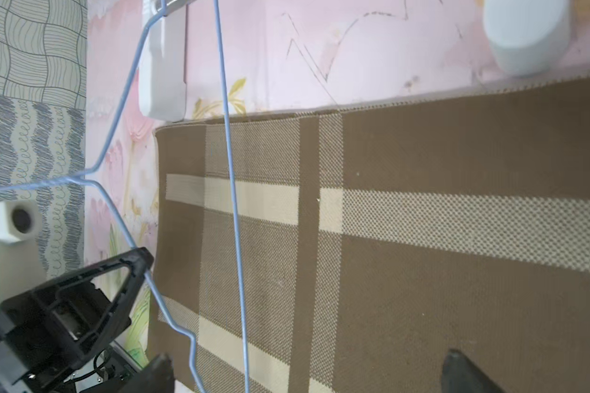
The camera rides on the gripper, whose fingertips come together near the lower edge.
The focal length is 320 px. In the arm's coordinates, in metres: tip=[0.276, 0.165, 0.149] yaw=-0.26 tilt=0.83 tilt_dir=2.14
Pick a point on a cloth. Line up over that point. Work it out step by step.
Cloth: at (438, 226)
Going straight down, the gripper lands at: (436, 291)
Error right in the picture ≈ 0.002 m
Error up in the picture ≈ 0.038 m
Picture right, in the arm's axes = (cos(yaw), sin(yaw)) = (cos(-0.26), sin(-0.26)) = (0.966, -0.257)
Picture up, in the arm's axes = (-sin(yaw), cos(yaw)) = (0.257, 0.966)
Move = error right * picture right + error up * picture up = 0.002 * (0.966, -0.257) + 0.038 * (0.257, 0.966) = (0.012, 0.036) m
Target = tip + move = (0.276, 0.165) + (0.012, 0.036) = (0.288, 0.201) m
Length of the move = sqrt(0.012^2 + 0.036^2) = 0.038 m
Lined up before the move (within 0.02 m)? 0.038 >= 0.02, so no
